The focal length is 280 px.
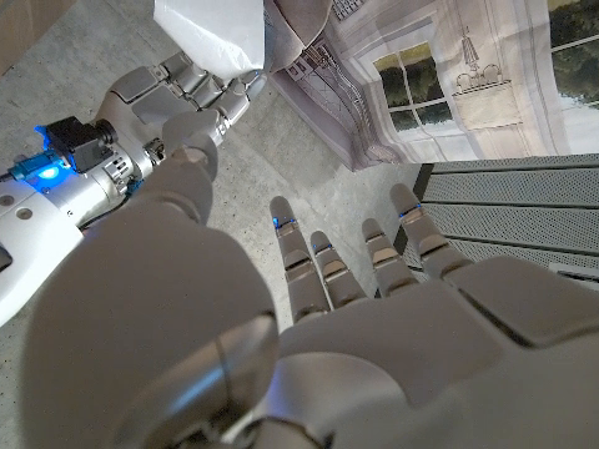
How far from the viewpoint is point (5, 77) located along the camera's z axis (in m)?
0.61

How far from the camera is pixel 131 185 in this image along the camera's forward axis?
0.940 feet

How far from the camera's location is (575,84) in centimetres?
47.4

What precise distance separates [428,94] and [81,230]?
2.289 feet

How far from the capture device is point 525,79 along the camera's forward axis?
50.6 cm

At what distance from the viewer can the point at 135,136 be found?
268mm

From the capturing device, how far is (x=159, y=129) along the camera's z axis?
28.9 cm

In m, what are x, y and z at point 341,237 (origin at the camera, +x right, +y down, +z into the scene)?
(0.197, 0.058, 1.292)

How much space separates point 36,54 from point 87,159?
2.184 feet

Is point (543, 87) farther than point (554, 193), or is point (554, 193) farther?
point (554, 193)

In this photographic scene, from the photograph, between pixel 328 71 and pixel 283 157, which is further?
pixel 283 157

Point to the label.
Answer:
(214, 35)

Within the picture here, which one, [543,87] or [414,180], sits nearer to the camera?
[543,87]

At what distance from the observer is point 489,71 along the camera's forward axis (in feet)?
1.76

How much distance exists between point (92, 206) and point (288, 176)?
2.863ft

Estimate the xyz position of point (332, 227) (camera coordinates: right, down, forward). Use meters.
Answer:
(0.152, 0.014, 1.256)

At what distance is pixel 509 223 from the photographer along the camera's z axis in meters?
1.26

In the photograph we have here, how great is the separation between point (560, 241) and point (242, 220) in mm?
1280
